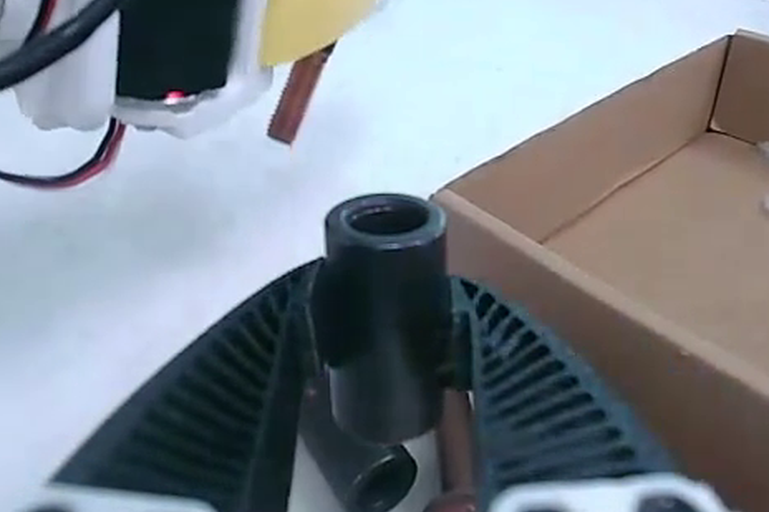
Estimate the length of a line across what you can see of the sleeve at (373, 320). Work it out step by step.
True span ≈ 2.2 cm
Endpoints: (310, 323), (453, 317)
Span in the image = sqrt((453 - 310)^2 + (323 - 317)^2) = 143 px
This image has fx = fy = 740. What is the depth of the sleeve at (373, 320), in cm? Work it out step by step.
Distance = focal length * true span / span in the image = 740 * 2.2 / 143 = 11.4 cm
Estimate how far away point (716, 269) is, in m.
0.22
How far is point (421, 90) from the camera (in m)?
0.34
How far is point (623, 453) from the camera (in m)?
0.09
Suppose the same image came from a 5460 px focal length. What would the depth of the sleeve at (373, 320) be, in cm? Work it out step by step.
Distance = focal length * true span / span in the image = 5460 * 2.2 / 143 = 84.0 cm
